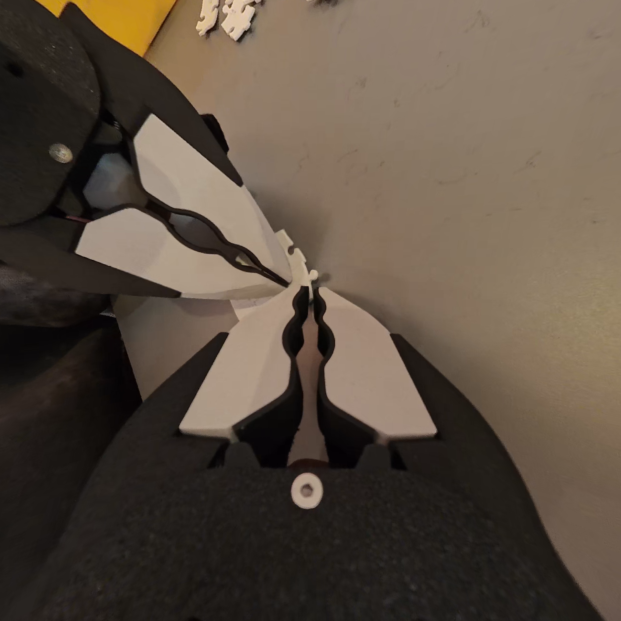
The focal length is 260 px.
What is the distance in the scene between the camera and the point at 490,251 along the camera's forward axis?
0.111 metres

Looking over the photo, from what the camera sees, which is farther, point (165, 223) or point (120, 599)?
point (165, 223)

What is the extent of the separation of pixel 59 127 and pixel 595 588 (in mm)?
238

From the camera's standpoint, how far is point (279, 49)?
0.183m

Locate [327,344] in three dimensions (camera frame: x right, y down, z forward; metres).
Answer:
(0.006, 0.013, 0.096)

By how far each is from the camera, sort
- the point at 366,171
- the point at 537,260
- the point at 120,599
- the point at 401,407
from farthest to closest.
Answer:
the point at 366,171
the point at 537,260
the point at 401,407
the point at 120,599

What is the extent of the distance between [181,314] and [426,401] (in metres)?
0.192

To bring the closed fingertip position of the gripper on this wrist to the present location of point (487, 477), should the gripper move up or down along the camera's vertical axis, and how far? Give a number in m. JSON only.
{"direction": "down", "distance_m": 0.046}

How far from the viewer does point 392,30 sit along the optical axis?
14.3cm

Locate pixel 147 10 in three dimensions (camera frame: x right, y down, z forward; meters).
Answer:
(-0.156, -0.286, 0.249)

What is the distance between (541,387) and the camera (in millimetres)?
99

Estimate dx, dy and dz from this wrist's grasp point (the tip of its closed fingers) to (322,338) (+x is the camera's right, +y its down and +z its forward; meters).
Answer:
(0.005, 0.022, -0.039)

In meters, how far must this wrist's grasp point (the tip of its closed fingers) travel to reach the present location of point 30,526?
0.212

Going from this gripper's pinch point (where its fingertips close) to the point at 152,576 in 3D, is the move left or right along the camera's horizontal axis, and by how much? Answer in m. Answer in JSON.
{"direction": "left", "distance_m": 0.023}

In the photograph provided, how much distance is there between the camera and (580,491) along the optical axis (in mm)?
91

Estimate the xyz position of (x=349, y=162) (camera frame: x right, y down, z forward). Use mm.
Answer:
(22, -84, 148)

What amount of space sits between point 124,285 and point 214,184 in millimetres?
58

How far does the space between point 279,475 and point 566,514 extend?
0.112 metres

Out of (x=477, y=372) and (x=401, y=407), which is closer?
(x=401, y=407)

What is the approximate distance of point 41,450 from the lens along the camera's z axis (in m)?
0.175

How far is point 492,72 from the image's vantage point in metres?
0.117

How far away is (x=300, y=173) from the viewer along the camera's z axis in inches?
6.44

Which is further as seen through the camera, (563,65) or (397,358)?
(563,65)

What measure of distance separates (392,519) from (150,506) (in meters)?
0.043

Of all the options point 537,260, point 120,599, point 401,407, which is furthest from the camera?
point 537,260

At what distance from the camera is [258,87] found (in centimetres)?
18.9

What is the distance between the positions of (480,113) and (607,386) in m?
0.122
